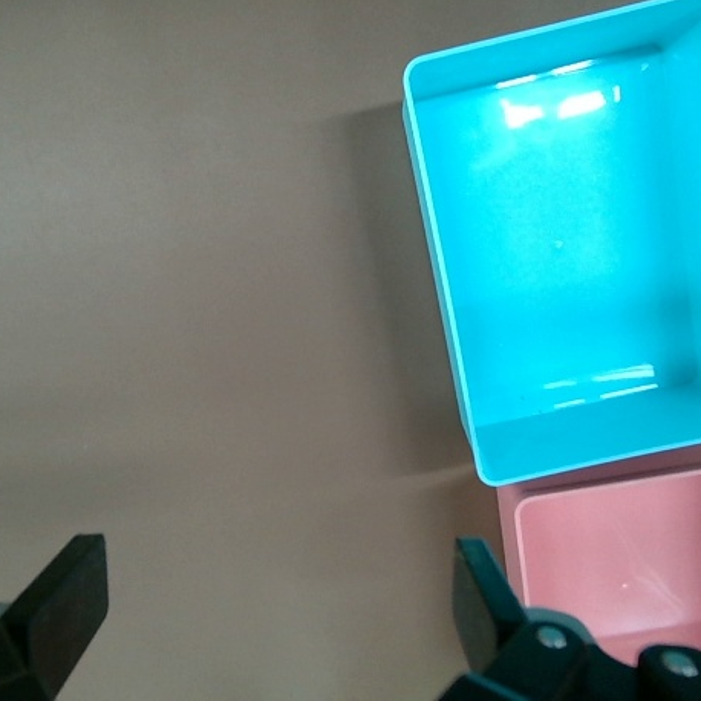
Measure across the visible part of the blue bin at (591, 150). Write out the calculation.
Actual size ≈ 31.6 cm
Edges: (574, 20), (657, 450)
Size in pixels = √((657 − 574)² + (450 − 20)²) = 438 px
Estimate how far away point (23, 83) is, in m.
0.495
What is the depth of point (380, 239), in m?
0.518
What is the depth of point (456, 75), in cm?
44.9
